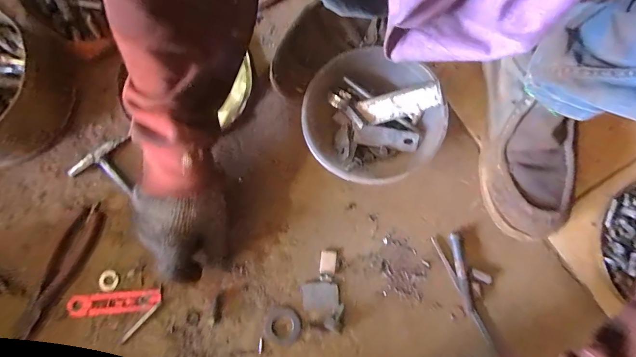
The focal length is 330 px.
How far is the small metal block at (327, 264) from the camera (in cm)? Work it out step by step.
Edge pixels: (328, 250), (328, 274)
Actual size ≈ 3.2 cm
Size in pixels = 274 - 250 = 24 px
Depth = focal length * actual size / size in pixels = 330 * 3.2 / 24 = 44.0 cm
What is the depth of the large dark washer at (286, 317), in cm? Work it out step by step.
Edge pixels: (282, 305), (282, 345)
Actual size ≈ 5.0 cm
Size in pixels = 345 - 305 = 40 px
Depth = focal length * actual size / size in pixels = 330 * 5.0 / 40 = 41.2 cm
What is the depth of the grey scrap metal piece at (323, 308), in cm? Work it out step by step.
Edge pixels: (331, 282), (331, 331)
Actual size ≈ 6.3 cm
Size in pixels = 331 - 282 = 49 px
Depth = focal length * actual size / size in pixels = 330 * 6.3 / 49 = 42.4 cm
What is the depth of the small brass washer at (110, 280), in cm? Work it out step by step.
Edge pixels: (108, 269), (108, 291)
Actual size ≈ 2.8 cm
Size in pixels = 291 - 269 = 22 px
Depth = focal length * actual size / size in pixels = 330 * 2.8 / 22 = 42.0 cm
